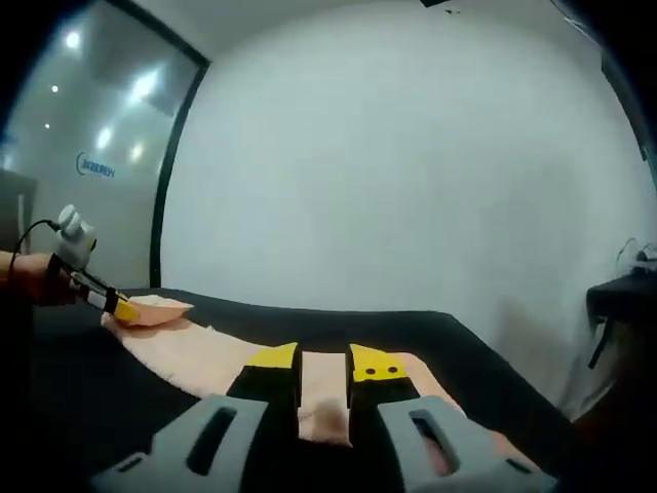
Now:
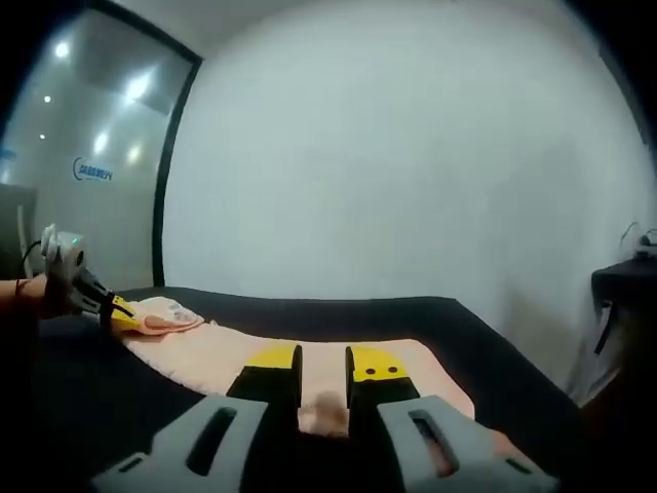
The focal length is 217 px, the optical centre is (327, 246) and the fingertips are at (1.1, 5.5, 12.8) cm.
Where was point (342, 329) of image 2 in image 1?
[339, 339]
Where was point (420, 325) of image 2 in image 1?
[415, 338]
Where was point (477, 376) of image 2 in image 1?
[471, 390]
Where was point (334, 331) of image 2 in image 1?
[331, 341]
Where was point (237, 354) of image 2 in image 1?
[233, 360]
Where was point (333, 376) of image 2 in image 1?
[331, 384]
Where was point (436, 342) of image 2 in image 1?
[430, 356]
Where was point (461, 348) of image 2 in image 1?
[454, 363]
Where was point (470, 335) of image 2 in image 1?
[464, 350]
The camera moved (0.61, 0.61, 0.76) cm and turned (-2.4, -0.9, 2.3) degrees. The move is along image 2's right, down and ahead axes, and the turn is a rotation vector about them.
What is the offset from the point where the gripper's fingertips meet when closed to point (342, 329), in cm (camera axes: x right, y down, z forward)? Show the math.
Same point in image 1: (339, 339)
Lens distortion: small
Corrected for the turn = (339, 339) rotated by (2.4, 0.9, -2.3) degrees = (346, 328)
Disparity in x = 346 - 342 = 4 px, too small to triangulate
Estimated depth: about 35.0 cm
Right of the camera: about 2.5 cm
Down from the camera: about 14.1 cm
From the fingertips = (right, down, depth) - fingertips = (2.5, 14.1, 35.0) - (1.1, 5.5, 12.8) = (1.4, 8.6, 22.2) cm
Is that point where the fingertips would close? no
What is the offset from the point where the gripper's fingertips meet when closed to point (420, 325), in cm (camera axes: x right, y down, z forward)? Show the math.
Same point in image 1: (415, 338)
Lens distortion: too large to triangulate
Estimated depth: about 33.2 cm
Right of the camera: about 15.9 cm
Down from the camera: about 13.6 cm
From the fingertips = (right, down, depth) - fingertips = (15.9, 13.6, 33.2) - (1.1, 5.5, 12.8) = (14.8, 8.1, 20.4) cm
Is that point where the fingertips would close? no
